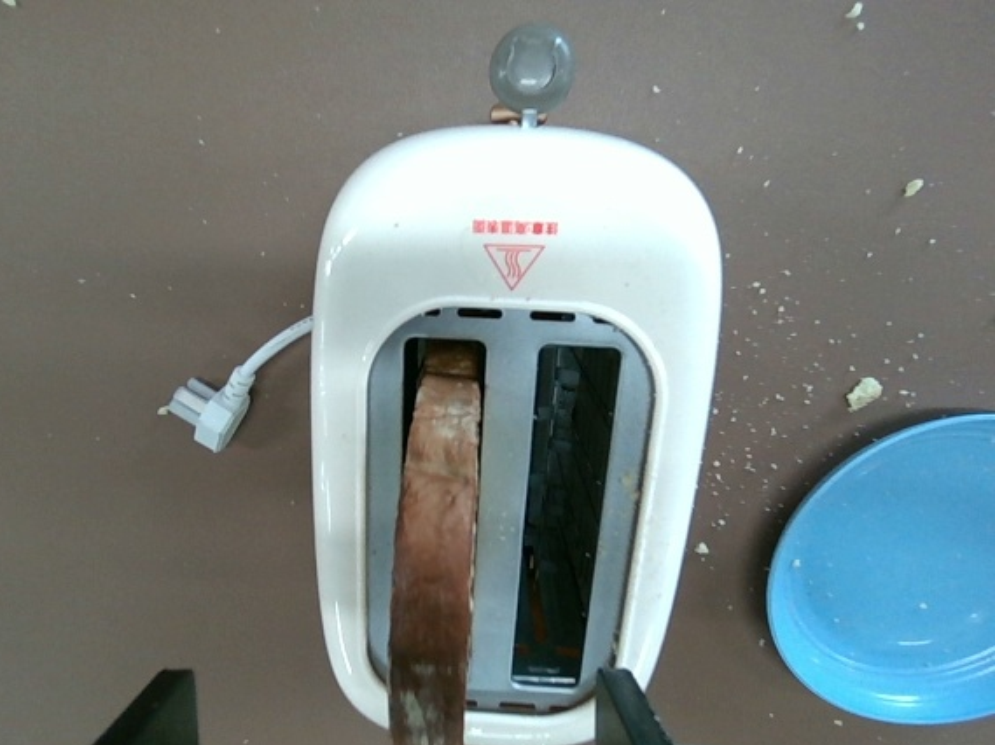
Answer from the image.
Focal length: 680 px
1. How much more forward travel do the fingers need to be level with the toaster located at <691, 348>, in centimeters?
4.6 centimeters
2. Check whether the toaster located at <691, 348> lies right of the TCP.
yep
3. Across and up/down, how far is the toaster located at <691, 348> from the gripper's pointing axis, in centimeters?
8.5 centimeters to the right / 8.2 centimeters up
